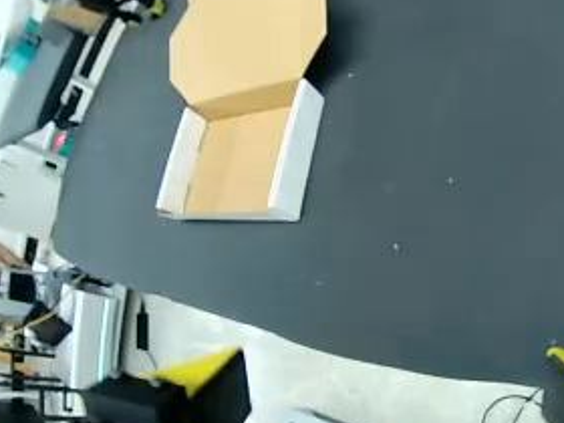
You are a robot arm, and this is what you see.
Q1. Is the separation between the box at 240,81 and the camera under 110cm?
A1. yes

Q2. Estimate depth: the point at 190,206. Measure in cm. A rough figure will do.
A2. approximately 55cm

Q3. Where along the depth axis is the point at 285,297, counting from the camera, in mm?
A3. approximately 414mm

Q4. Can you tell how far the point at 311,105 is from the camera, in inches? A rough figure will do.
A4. approximately 17in

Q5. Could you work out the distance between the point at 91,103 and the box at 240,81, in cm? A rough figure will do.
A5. approximately 63cm

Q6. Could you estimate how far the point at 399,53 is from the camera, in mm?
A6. approximately 409mm

